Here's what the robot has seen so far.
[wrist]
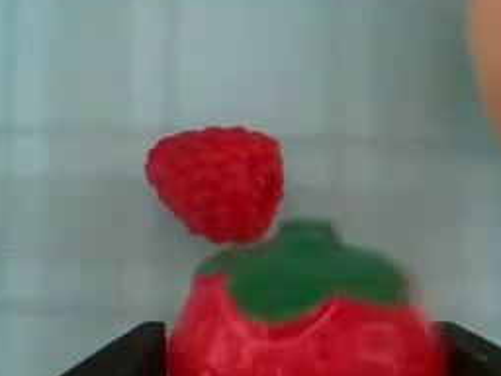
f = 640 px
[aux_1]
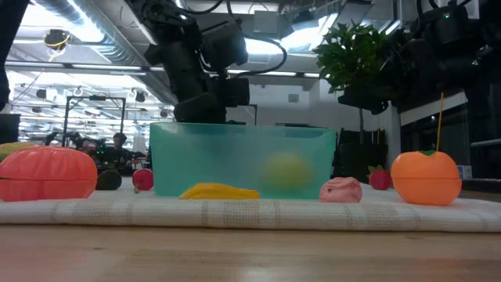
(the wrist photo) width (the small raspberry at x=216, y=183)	2.6 cm
